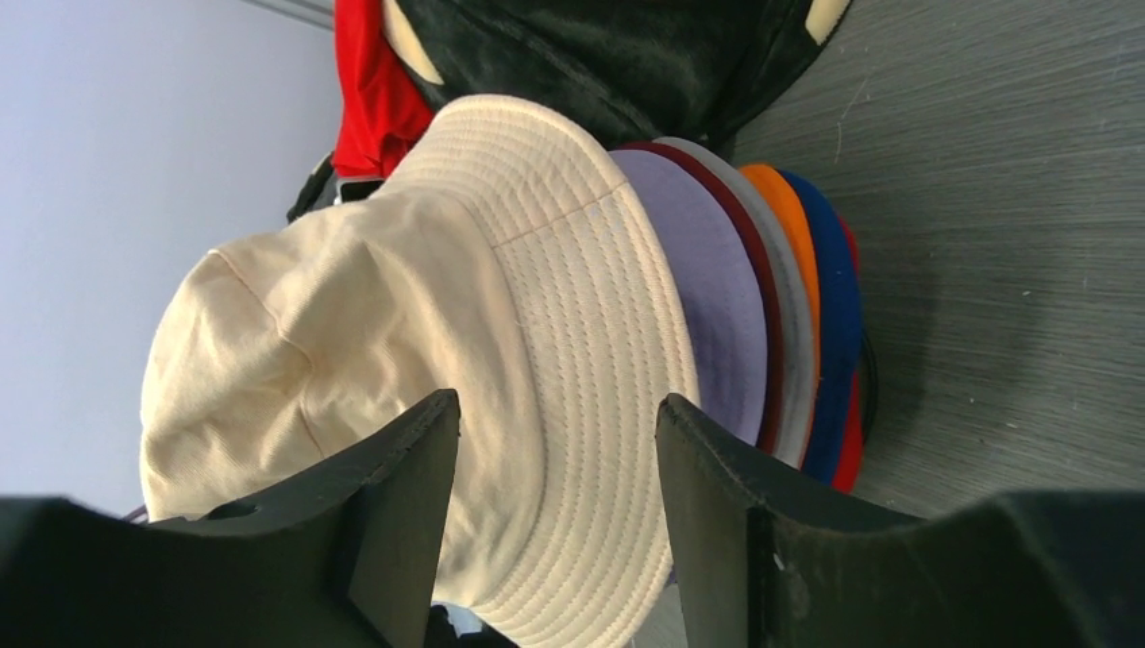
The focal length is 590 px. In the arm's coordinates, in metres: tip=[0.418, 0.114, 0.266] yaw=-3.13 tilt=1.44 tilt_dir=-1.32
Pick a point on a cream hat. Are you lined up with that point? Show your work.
Cream hat: at (478, 282)
Where the gripper would land if lowered straight down: (1044, 481)
Gap right in the picture: about -0.052 m
Gap up in the picture: about 0.060 m
Picture right, in the arm's axes = (cos(yaw), sin(yaw)) = (cos(-3.13), sin(-3.13)) = (-1.000, -0.012)
Picture up, in the arm's axes = (-sin(yaw), cos(yaw)) = (0.012, -1.000)
Move = gap right * picture right + gap up * picture up = -0.052 * (-1.000, -0.012) + 0.060 * (0.012, -1.000) = (0.053, -0.059) m
Goal = tip + move = (0.418, 0.114) + (0.053, -0.059) = (0.471, 0.055) m
Distance to move = sqrt(0.053^2 + (-0.059)^2) = 0.079 m
Lined up (within 0.02 m)? 0.079 >= 0.02, so no
